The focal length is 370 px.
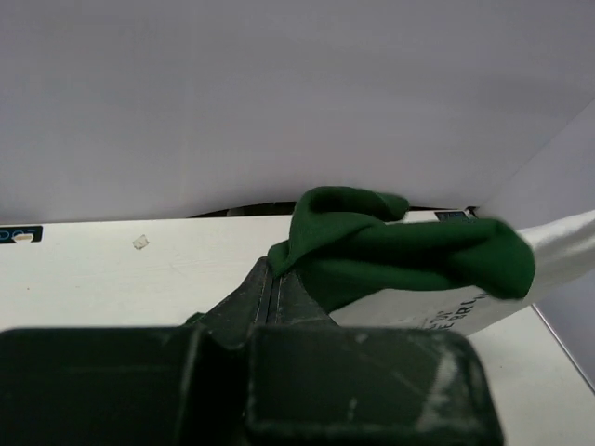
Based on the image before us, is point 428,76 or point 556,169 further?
point 556,169

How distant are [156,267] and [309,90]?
0.393 meters

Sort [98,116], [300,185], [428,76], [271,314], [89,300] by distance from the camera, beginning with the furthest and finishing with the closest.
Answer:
[300,185] > [428,76] > [89,300] > [98,116] > [271,314]

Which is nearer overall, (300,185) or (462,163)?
(300,185)

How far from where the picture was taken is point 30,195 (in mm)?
590

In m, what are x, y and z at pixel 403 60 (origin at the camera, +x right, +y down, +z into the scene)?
(0.183, -0.269, 0.589)

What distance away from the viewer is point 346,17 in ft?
1.663

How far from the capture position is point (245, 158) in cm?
67.8

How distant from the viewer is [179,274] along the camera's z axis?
2.087 ft

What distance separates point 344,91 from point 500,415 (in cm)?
63.3

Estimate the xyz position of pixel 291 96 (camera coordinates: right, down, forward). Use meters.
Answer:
(0.001, -0.212, 0.592)

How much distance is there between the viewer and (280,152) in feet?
2.256

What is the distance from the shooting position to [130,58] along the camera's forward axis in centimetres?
47.4

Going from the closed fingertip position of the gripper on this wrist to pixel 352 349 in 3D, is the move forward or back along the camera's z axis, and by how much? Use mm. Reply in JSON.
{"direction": "back", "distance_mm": 116}

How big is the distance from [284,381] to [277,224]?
0.741m

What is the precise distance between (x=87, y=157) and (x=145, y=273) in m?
0.208

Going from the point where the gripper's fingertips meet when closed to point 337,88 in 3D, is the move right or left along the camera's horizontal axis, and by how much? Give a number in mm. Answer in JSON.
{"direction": "right", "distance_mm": 82}

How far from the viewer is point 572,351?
0.821 meters

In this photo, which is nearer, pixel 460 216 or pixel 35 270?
pixel 35 270

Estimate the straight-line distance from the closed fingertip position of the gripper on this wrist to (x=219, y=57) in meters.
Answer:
0.448

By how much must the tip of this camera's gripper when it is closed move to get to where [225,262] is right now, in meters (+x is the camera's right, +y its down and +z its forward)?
(-0.115, 0.050, 0.528)

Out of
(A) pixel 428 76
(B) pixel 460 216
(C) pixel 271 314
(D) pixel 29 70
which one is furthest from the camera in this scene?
(B) pixel 460 216

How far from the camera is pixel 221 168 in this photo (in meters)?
0.681

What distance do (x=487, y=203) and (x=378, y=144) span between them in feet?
1.560

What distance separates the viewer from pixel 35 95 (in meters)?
0.472

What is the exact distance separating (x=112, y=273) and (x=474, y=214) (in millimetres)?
947

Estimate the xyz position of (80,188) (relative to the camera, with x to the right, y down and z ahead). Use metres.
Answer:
(-0.354, -0.065, 0.610)
